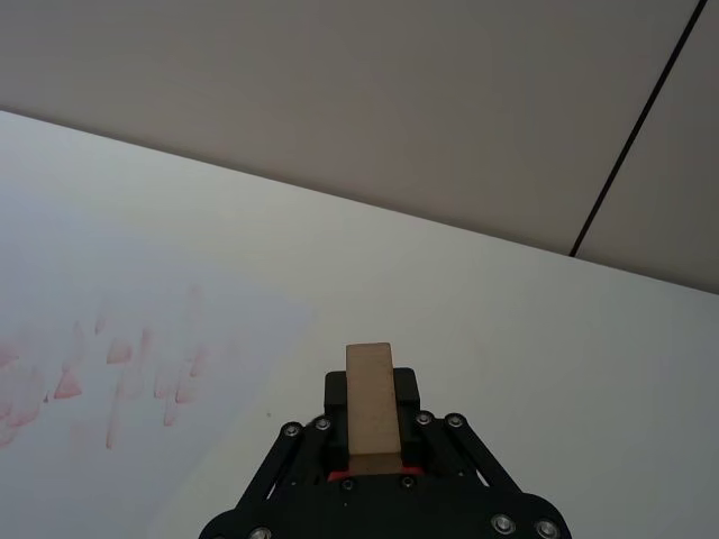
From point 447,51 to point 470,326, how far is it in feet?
0.704

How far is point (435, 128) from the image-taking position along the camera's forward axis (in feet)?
1.254

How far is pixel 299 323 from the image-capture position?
29.8 centimetres

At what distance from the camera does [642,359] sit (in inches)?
12.07

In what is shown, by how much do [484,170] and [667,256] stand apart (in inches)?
6.99

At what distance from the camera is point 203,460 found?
22.5 cm

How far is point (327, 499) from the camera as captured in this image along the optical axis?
0.104 metres

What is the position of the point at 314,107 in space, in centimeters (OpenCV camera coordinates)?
(-4.3, -14.7, 39.9)

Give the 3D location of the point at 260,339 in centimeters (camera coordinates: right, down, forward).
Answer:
(-6.5, 4.5, 28.5)

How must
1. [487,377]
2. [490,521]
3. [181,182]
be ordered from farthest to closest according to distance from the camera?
[181,182]
[487,377]
[490,521]

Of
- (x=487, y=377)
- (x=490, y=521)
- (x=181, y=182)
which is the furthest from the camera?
(x=181, y=182)

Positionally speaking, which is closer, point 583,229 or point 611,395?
point 611,395

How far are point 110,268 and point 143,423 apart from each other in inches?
4.76

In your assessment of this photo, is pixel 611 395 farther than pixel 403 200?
No

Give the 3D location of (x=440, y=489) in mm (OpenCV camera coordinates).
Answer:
(19, 53, 105)

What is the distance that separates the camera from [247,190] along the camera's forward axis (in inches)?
15.19

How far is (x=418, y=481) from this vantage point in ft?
0.356

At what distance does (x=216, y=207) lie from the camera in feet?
1.188

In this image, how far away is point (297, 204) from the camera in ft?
1.253

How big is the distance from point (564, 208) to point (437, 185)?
113mm

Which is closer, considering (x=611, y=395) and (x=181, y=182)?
(x=611, y=395)

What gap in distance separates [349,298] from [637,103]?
26.3 centimetres

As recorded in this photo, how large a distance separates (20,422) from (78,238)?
0.137 metres
